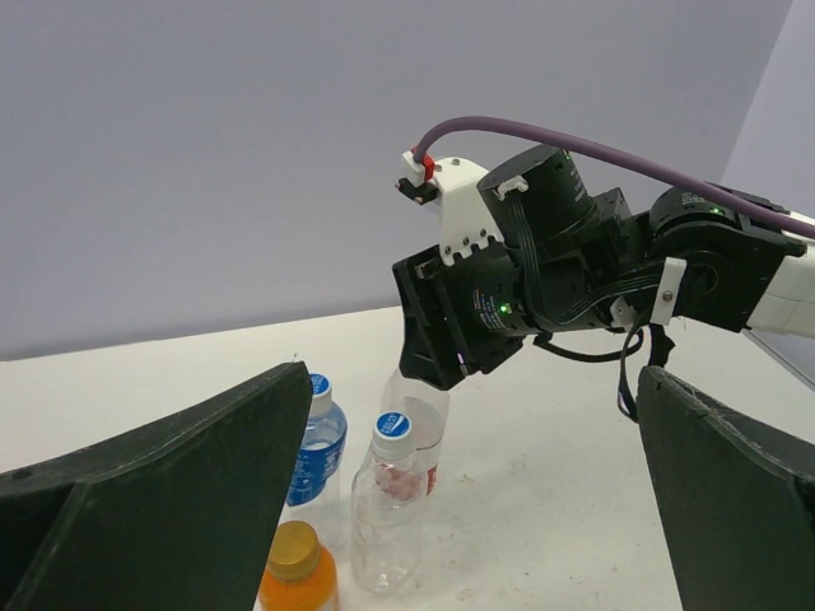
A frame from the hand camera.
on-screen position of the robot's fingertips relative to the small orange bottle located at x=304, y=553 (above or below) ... above
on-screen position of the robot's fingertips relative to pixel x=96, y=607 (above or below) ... above
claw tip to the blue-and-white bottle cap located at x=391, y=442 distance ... 0.280 m
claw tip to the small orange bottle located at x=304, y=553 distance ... 0.351 m
